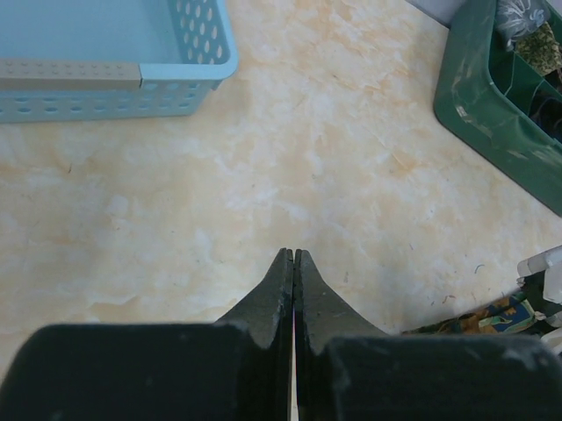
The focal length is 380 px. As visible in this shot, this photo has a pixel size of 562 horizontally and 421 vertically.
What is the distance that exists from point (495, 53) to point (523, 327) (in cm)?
32.7

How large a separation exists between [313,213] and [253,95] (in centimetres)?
12.3

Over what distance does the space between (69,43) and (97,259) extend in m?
0.167

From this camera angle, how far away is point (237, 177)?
324mm

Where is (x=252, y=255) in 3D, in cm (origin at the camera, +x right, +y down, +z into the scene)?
(-2.3, 3.7, 31.1)

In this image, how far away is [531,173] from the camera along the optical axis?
0.473m

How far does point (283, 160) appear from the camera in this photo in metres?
0.348

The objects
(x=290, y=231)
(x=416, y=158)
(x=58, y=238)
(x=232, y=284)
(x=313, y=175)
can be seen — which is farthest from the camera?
(x=416, y=158)

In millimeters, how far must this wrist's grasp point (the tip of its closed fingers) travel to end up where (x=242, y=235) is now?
167

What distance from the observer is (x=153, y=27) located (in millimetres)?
324

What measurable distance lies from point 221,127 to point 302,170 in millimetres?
83

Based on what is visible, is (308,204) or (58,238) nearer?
(58,238)

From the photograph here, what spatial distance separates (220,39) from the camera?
257 millimetres

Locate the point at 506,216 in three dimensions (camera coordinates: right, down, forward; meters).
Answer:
(0.291, 0.007, 0.476)

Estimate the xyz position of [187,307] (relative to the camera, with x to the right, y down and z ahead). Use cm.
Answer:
(-6.8, 7.1, 27.9)

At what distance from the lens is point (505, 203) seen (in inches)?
19.00

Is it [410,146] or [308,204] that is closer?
[308,204]

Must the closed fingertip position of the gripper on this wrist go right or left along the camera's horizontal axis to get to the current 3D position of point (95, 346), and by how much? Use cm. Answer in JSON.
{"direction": "left", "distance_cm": 2.1}

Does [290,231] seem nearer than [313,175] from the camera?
Yes

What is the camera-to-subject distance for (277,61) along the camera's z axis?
0.377 meters

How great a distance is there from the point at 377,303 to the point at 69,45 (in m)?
0.335

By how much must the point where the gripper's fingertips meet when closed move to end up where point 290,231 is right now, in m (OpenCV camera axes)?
(0.003, -0.001, 0.183)

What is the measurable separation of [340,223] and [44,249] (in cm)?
23.6

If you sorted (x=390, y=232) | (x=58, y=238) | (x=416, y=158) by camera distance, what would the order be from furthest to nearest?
(x=416, y=158) > (x=390, y=232) > (x=58, y=238)

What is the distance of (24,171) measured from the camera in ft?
0.840

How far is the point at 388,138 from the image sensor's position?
418 millimetres

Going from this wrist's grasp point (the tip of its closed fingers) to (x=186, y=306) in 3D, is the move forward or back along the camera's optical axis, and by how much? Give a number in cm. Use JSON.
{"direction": "forward", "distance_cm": 13.0}
